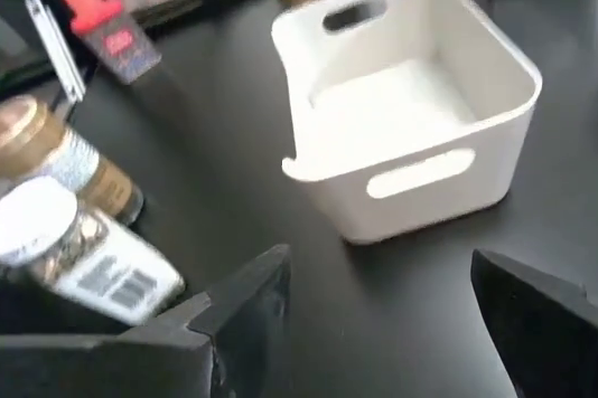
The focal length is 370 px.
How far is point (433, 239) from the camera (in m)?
0.233
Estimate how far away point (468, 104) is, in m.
0.284
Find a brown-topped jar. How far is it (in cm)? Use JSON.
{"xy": [35, 145], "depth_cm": 24.7}
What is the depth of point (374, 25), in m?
0.309
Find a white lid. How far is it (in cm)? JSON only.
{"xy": [29, 218], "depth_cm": 18.3}
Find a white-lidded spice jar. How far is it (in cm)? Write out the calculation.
Location: (55, 237)
Edge pixels: (62, 295), (103, 214)
Size in pixels = sqrt((103 - 62)**2 + (295 - 214)**2) = 91 px
True size ~ 4.9 cm
Distance = focal length * true size / size in pixels = 370 * 4.9 / 91 = 19.9 cm
